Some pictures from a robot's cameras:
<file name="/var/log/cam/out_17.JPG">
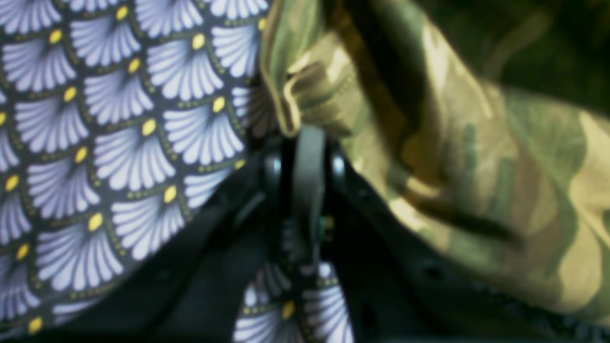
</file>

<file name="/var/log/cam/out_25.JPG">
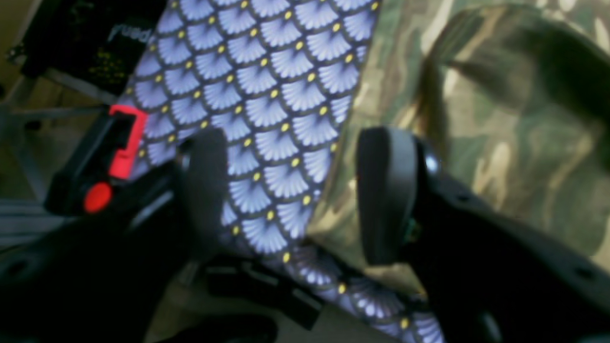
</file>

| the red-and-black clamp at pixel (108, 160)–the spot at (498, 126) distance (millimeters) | 256 |
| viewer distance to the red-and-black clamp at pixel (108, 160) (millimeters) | 234 |
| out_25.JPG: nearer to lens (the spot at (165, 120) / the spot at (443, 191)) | spot at (443, 191) |
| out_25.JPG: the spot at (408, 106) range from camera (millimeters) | 198 |
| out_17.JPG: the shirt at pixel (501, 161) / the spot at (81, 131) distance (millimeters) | 156 |
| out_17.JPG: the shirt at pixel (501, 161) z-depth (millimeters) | 113 |
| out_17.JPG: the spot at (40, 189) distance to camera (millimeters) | 118 |
